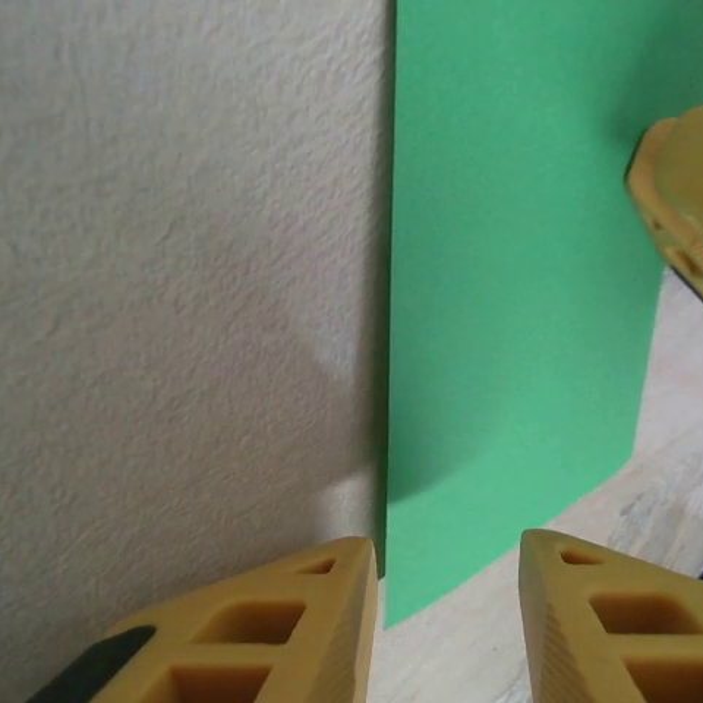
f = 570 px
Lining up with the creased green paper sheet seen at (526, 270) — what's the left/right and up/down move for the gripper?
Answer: Right by 16 mm, up by 37 mm.
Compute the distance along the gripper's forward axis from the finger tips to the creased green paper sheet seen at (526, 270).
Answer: 35 mm.
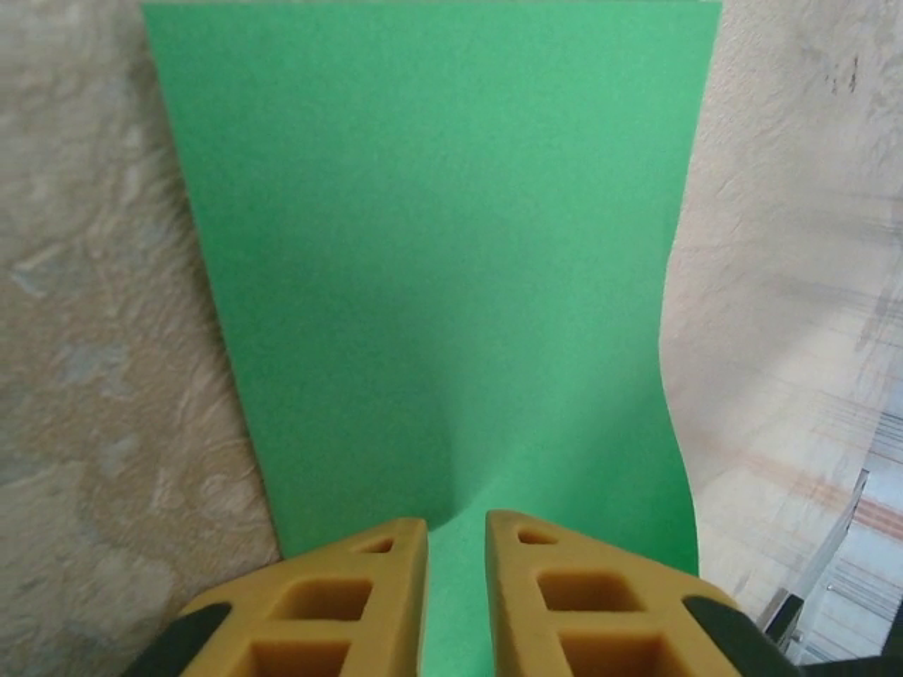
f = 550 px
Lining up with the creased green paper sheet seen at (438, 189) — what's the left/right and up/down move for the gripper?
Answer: Left by 2 mm, up by 57 mm.
